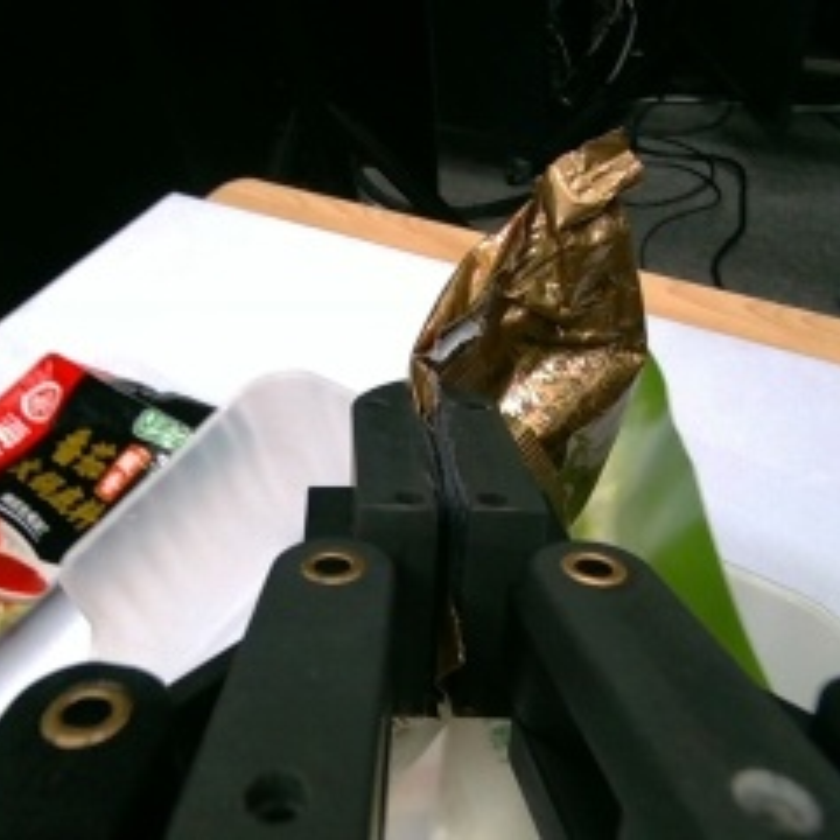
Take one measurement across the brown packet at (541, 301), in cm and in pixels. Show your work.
Physical span ~ 3.1 cm
Opposite edges: (463, 263), (644, 353)
Apparent span = sqrt((644 - 463)**2 + (353 - 263)**2) = 202 px
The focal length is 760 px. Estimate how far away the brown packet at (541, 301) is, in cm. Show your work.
Depth = focal length * physical span / apparent span = 760 * 3.1 / 202 = 11.7 cm
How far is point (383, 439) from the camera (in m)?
0.10
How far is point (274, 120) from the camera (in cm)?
156.9
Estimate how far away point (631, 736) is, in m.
0.05
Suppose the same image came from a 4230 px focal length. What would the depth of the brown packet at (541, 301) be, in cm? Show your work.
Depth = focal length * physical span / apparent span = 4230 * 3.1 / 202 = 64.9 cm
